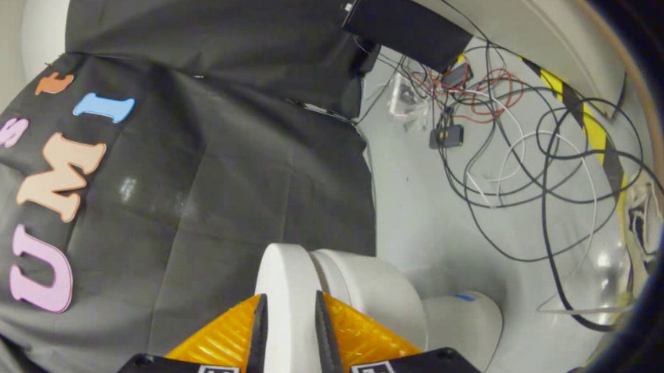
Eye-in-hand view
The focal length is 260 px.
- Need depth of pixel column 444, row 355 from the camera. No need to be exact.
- Looks like 6 cm.
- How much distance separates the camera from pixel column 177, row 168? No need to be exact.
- About 72 cm from the camera.
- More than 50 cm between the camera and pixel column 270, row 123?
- Yes
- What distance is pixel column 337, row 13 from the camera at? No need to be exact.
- The depth is 93 cm.
